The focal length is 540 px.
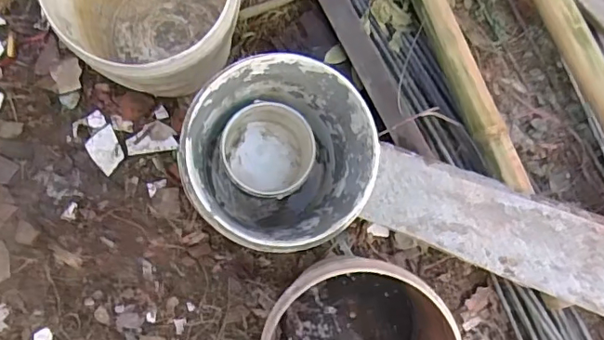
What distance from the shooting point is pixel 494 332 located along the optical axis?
1.157 m

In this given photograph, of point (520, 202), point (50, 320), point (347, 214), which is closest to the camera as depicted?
point (347, 214)

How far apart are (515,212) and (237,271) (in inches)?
22.62

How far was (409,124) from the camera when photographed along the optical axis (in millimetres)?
1094

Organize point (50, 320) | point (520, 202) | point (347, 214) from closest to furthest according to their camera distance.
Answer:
point (347, 214) < point (520, 202) < point (50, 320)

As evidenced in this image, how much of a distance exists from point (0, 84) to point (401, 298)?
99.0cm

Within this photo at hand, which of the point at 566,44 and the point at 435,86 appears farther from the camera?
the point at 435,86

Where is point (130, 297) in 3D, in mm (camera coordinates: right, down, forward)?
(-366, 273, 1156)

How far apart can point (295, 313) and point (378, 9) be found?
68.2 cm

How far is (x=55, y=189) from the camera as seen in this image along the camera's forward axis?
1.182 m

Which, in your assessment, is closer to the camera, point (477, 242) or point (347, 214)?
point (347, 214)

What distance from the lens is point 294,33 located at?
117.7 cm

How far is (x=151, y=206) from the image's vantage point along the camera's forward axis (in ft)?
3.873

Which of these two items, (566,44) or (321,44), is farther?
(321,44)

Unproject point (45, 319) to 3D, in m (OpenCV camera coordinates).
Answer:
(-0.538, 0.312, 1.134)

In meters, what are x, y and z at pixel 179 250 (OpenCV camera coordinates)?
(-0.263, 0.173, 1.167)

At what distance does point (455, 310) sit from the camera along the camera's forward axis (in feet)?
3.835

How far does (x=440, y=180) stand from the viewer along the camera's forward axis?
42.00 inches

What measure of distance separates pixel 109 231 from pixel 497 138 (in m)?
0.831

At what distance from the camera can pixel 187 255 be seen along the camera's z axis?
1.167 meters

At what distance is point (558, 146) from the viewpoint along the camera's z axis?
1.202 meters

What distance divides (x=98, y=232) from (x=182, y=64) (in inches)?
19.16

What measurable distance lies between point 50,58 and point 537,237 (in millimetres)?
1086
